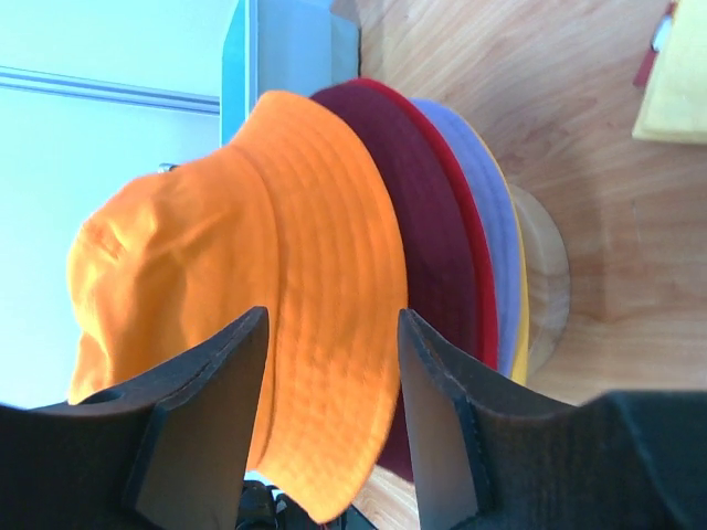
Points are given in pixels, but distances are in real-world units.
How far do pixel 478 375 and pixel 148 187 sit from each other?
17.1cm

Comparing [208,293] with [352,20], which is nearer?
[208,293]

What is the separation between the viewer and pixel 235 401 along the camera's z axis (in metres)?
0.11

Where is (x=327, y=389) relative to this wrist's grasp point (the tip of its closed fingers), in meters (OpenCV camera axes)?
(-0.003, 0.034, 0.033)

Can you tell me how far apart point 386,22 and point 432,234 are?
15.38 inches

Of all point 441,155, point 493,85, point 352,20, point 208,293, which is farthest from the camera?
point 352,20

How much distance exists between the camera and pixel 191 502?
0.08 meters

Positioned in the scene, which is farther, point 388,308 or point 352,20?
point 352,20

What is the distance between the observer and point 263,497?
0.62m

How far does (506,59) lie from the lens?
12.37 inches

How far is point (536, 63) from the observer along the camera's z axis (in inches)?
11.41

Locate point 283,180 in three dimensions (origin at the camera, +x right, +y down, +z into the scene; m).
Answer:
(-0.030, -0.037, 0.193)

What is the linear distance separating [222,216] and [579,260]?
0.21m

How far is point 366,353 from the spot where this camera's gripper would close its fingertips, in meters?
0.04

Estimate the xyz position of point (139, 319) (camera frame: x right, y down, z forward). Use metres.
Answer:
(-0.081, 0.022, 0.163)

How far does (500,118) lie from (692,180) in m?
0.14

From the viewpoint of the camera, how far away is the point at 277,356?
0.18 meters

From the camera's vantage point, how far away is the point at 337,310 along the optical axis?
0.18 meters

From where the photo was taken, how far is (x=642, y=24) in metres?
0.23

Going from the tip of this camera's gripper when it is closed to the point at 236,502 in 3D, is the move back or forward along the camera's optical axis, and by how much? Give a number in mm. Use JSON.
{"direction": "back", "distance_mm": 38}

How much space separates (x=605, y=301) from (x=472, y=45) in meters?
0.23

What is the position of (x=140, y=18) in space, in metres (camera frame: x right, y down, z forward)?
(-0.426, -0.496, 0.864)

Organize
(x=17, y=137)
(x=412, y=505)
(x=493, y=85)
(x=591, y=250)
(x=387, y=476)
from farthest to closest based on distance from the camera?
(x=17, y=137)
(x=387, y=476)
(x=412, y=505)
(x=493, y=85)
(x=591, y=250)

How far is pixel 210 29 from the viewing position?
2.986 ft

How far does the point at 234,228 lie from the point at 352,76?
0.39 metres

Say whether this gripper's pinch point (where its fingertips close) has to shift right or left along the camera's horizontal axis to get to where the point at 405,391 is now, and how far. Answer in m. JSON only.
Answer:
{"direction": "right", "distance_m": 0.023}
